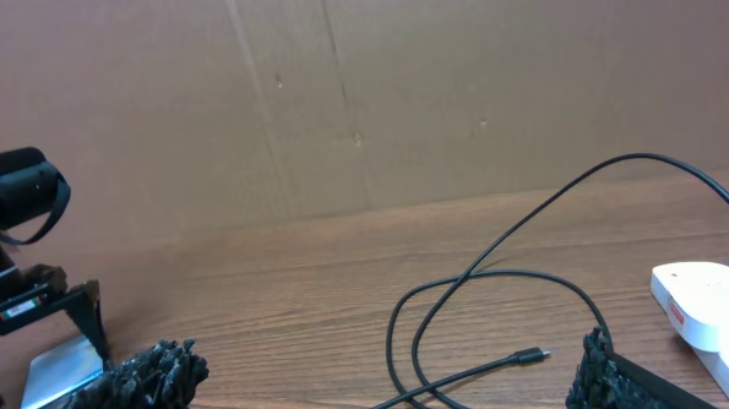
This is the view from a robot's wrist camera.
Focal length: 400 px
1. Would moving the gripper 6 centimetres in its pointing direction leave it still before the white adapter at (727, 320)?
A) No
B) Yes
B
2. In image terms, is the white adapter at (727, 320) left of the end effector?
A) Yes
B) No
B
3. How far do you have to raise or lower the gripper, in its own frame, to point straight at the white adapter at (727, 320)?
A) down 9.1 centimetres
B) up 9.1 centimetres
A
